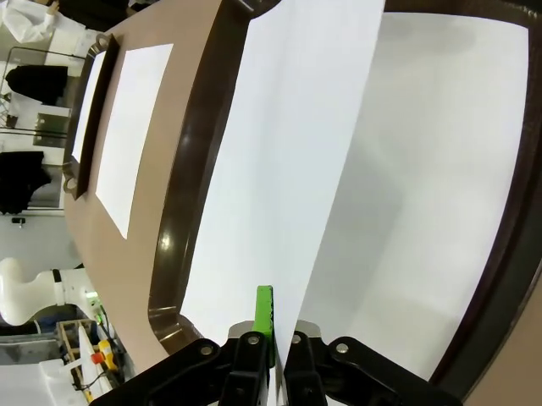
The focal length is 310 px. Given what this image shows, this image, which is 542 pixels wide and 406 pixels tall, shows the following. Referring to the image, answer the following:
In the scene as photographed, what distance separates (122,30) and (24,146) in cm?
410.7

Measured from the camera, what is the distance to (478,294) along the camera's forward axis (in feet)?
0.418

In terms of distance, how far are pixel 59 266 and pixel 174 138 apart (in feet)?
16.547

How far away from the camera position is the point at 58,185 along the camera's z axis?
12.746 ft

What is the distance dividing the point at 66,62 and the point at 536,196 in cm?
467.8

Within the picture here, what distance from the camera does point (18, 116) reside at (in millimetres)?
2891

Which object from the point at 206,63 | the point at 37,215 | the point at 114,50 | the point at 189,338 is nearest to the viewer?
the point at 206,63

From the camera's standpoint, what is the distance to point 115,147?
1.584 feet

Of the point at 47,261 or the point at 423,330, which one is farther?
the point at 47,261

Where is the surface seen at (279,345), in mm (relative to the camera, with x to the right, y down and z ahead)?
(3, 52, 113)

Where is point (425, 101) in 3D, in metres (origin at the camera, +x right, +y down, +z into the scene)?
(0.085, -0.062, 0.149)

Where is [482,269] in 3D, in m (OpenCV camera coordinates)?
(0.106, 0.028, 0.127)

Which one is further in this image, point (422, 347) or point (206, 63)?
point (206, 63)

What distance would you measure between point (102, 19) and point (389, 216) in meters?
2.275

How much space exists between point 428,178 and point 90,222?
0.663m

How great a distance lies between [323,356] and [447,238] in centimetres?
9.2

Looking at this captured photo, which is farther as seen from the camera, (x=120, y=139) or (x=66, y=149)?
(x=66, y=149)

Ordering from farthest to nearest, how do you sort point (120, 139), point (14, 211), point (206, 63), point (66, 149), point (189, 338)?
point (14, 211) > point (66, 149) > point (120, 139) > point (189, 338) > point (206, 63)

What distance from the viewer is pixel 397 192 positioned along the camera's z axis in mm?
161

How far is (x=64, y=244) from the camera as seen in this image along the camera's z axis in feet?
13.355

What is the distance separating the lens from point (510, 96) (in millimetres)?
115

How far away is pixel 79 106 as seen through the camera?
72.5cm

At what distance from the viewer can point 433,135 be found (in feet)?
0.482
